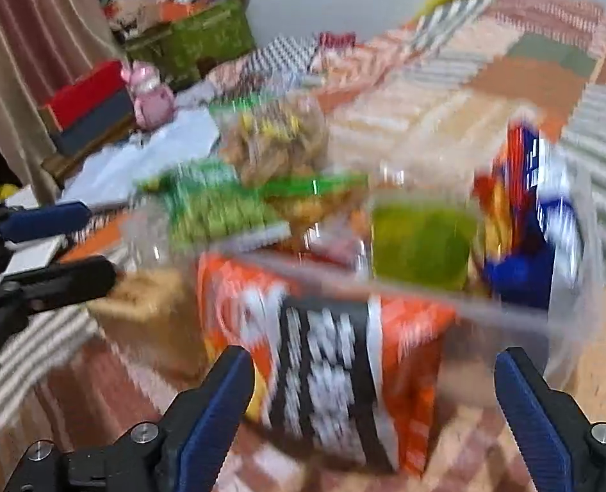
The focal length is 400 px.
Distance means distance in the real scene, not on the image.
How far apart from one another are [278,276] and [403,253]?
0.184ft

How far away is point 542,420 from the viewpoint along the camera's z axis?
68 millimetres

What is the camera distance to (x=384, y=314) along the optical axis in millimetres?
129

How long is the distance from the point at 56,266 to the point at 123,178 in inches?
27.96

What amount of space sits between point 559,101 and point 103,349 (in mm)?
453

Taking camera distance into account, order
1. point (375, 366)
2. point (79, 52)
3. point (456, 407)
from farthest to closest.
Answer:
1. point (79, 52)
2. point (456, 407)
3. point (375, 366)

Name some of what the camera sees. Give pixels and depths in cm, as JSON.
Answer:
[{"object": "green jelly cup", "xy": [422, 240], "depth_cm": 16.4}, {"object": "orange chip bag", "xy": [332, 368], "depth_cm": 13.3}]

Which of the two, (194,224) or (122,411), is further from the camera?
(122,411)

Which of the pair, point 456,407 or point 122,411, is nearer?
point 456,407

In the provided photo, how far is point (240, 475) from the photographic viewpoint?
168 mm

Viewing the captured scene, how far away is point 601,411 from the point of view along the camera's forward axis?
0.461ft

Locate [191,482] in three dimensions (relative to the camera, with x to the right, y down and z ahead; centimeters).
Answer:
(-2.4, 4.6, 6.7)

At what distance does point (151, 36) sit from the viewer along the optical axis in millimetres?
1397

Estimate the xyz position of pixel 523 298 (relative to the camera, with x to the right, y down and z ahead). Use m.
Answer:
(0.083, 0.020, 0.133)

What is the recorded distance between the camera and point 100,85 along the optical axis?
1011 millimetres

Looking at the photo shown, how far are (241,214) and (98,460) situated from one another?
0.137 meters

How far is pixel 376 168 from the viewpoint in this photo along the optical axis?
0.313m

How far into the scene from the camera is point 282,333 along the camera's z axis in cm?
14.4
